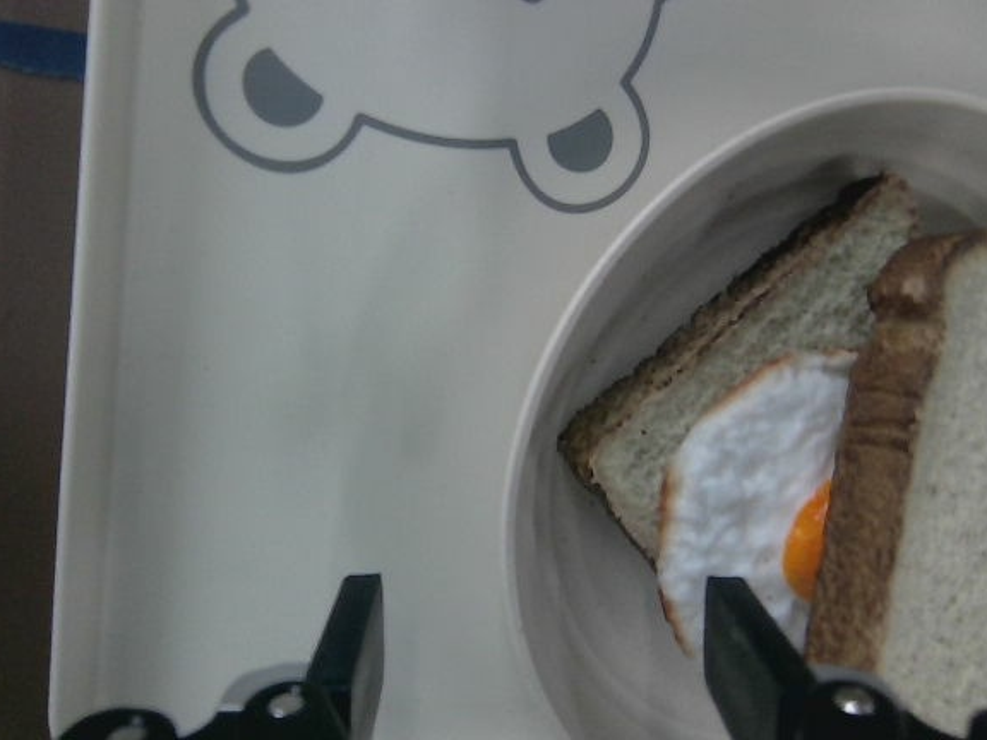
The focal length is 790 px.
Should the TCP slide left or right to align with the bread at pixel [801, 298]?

I'd say right.

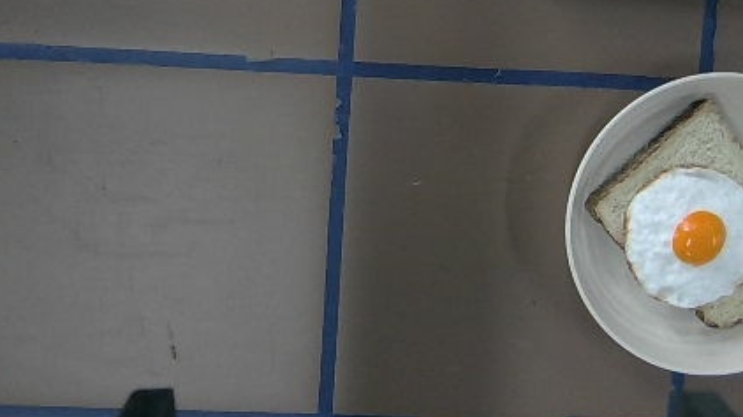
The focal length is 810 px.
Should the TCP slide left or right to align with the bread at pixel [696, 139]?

I'd say right.

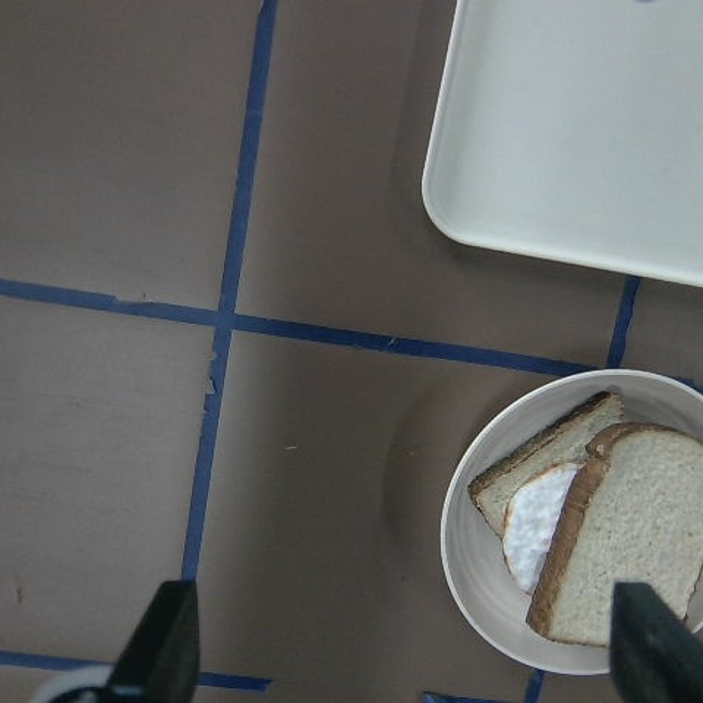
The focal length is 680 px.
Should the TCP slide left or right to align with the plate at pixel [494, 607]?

I'd say right.

